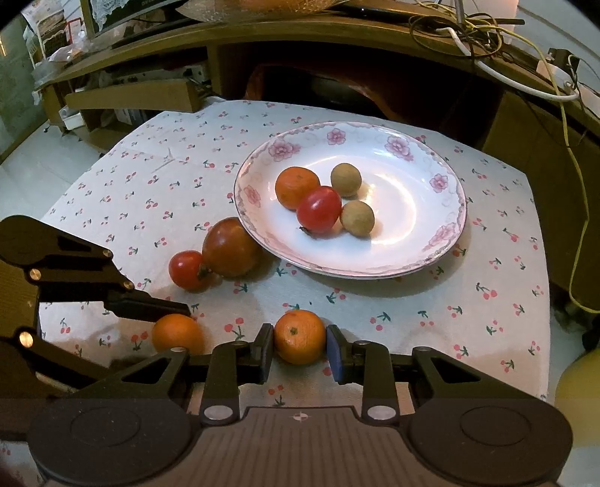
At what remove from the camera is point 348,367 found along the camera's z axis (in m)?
0.100

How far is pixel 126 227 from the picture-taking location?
239mm

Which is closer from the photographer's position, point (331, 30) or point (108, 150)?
point (331, 30)

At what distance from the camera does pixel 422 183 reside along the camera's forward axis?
22.7cm

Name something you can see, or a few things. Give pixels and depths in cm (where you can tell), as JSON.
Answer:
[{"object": "yellow cord", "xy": [582, 181]}, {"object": "dark wooden desk", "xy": [337, 30], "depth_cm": 23.2}]

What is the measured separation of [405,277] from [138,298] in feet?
0.591

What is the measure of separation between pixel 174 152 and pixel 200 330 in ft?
0.815

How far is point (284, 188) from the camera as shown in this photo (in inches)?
8.23

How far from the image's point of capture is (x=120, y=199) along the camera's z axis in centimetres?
26.4

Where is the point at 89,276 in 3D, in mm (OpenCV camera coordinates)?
(-124, 7, 127)

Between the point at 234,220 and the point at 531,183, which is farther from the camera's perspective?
the point at 531,183

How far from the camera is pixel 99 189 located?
10.99 inches

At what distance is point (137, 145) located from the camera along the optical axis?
1.074 ft

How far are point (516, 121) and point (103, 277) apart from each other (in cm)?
42.3

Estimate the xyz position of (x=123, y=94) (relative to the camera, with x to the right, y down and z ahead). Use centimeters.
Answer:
(-37.1, -35.3, 41.0)

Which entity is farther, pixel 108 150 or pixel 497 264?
pixel 108 150

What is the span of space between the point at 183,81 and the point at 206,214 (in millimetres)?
267

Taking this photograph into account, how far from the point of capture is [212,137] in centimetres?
31.7
